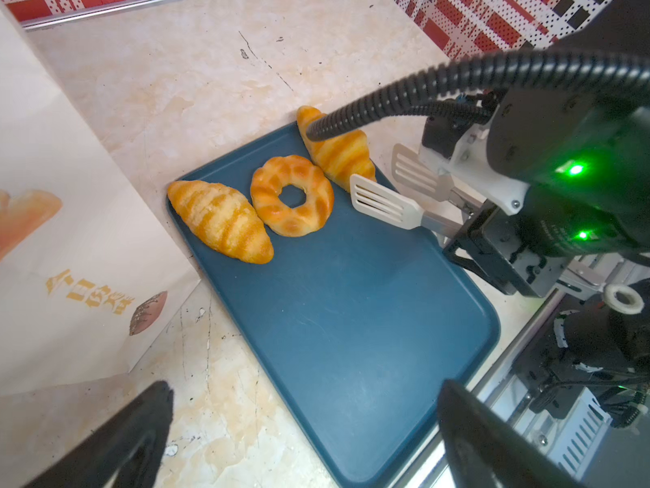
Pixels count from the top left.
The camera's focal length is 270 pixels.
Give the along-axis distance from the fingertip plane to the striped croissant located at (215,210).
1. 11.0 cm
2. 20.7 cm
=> 2
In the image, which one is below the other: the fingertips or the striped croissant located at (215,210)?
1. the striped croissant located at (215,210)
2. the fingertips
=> 2
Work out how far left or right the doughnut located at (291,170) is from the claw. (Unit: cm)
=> left: 1.2 cm
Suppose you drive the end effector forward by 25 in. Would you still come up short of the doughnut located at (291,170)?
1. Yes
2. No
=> 2
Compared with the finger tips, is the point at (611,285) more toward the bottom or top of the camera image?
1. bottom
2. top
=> 2
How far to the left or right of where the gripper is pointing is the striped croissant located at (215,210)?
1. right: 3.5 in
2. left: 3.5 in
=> 2
